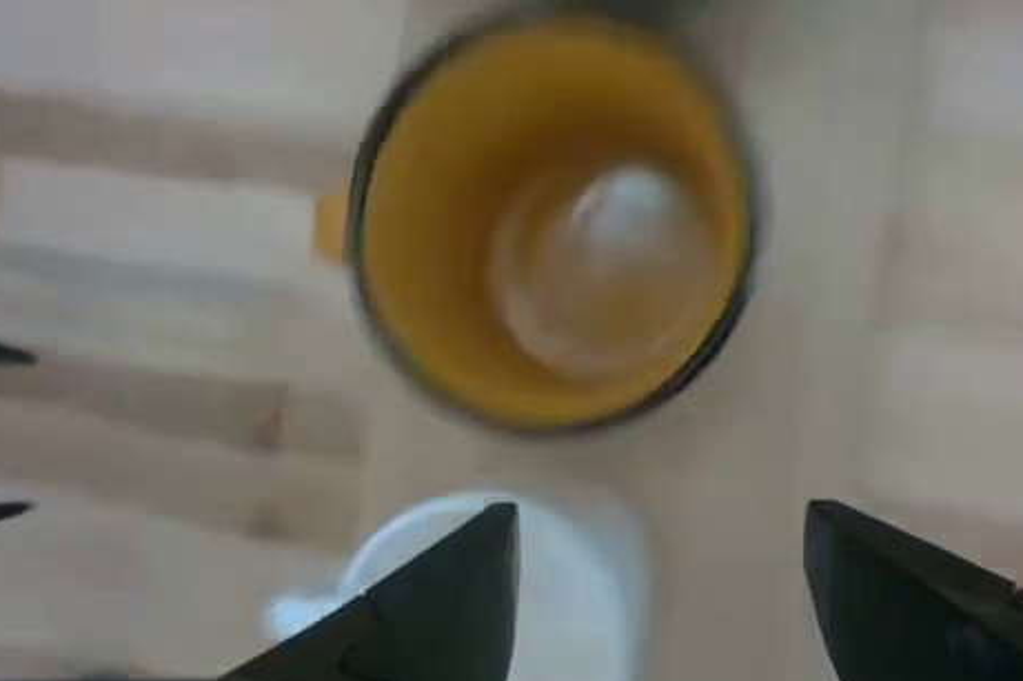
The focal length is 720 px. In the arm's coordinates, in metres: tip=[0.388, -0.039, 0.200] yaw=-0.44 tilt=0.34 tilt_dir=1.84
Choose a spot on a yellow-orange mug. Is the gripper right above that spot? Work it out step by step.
Yellow-orange mug: pixel (555, 222)
Spot straight below the gripper: (723, 405)
Offset right in the image ≈ -0.068 m
Offset up in the image ≈ 0.072 m
Image right, in the arm's axes = (cos(yaw), sin(yaw)) = (cos(-0.44), sin(-0.44)) = (0.905, -0.426)
Image up, in the arm's axes = (-sin(yaw), cos(yaw)) = (0.426, 0.905)
Move = offset right * image right + offset up * image up = -0.068 * (0.905, -0.426) + 0.072 * (0.426, 0.905) = (-0.031, 0.094) m
Target = tip + move = (0.388, -0.039) + (-0.031, 0.094) = (0.357, 0.055) m
Distance to move = sqrt((-0.031)^2 + 0.094^2) = 0.099 m
Lined up (within 0.02 m)? 0.099 >= 0.02, so no
